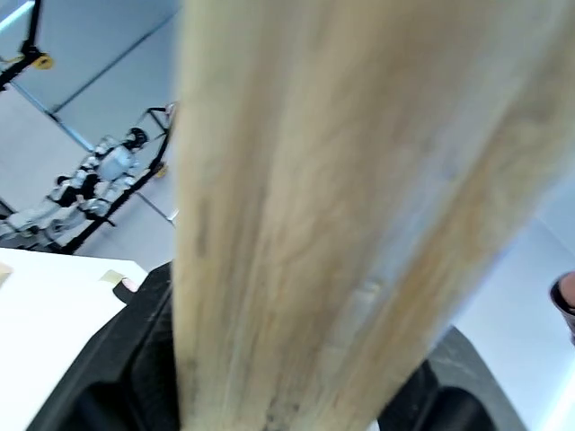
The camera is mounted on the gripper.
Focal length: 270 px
Guess how far pixel (x=182, y=415) is from the lens.

0.066 m

At what distance from the camera does pixel (x=412, y=49) appear?

0.052 m

Distance between pixel (x=343, y=162) and pixel (x=214, y=196) please

0.027 m

Depth reading at pixel (x=189, y=386)?

0.061 m

Tell me if pixel (x=214, y=196) is nearer to the camera than 0.12 m. (Y/N)

Y

Depth to pixel (x=445, y=53), please.

0.052 m

How far from the camera would you say pixel (x=465, y=150) is?

0.055 m

how far pixel (x=189, y=386) from pixel (x=445, y=53)

0.086 m

